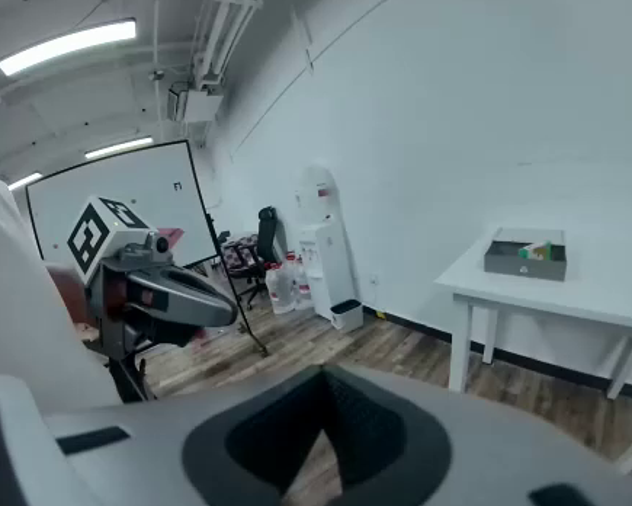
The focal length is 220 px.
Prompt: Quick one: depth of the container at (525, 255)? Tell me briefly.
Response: That's 0.44 metres.

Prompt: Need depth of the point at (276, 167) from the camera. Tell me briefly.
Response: Somewhere near 2.10 metres.

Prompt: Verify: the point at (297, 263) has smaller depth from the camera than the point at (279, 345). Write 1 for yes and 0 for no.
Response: 0

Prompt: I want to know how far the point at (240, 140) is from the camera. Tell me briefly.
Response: It's roughly 2.58 metres from the lens.

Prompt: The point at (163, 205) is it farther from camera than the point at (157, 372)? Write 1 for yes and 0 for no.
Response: 0

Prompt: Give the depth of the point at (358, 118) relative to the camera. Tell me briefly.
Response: Close to 1.19 metres.

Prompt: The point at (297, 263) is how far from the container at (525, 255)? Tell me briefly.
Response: ~1.73 metres

